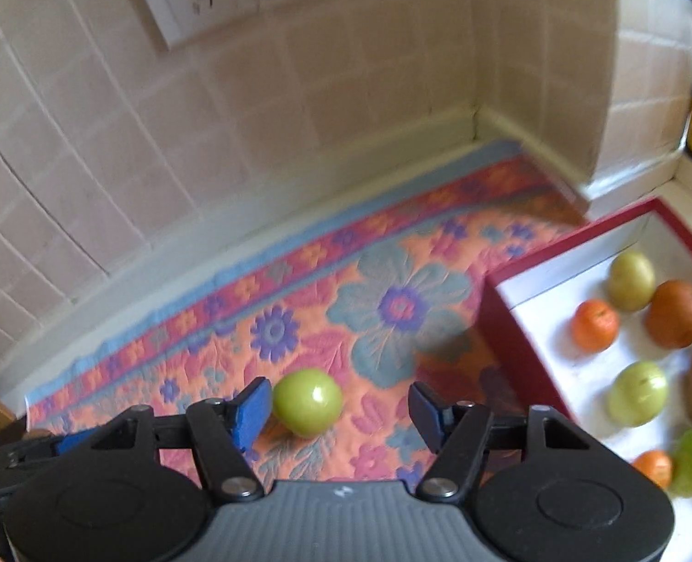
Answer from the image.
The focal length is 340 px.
Tell me whether point (252, 329) is closer to the camera than point (420, 456).
[A] No
[B] Yes
A
how far away is point (307, 106) from the camera in this shot
[A] 32.5 centimetres
[B] 148.0 centimetres
[C] 69.3 centimetres
A
Of point (583, 334) and point (417, 212), which one is farther from the camera?
[A] point (583, 334)
[B] point (417, 212)
B
Along the viewing direction, how far away is point (430, 481)?
[A] 5.6 centimetres
[B] 11.2 centimetres
A
Camera-to-point (281, 472) range?
[A] 5.4 centimetres
[B] 22.6 centimetres
[C] 14.0 centimetres
[D] 8.7 centimetres
B
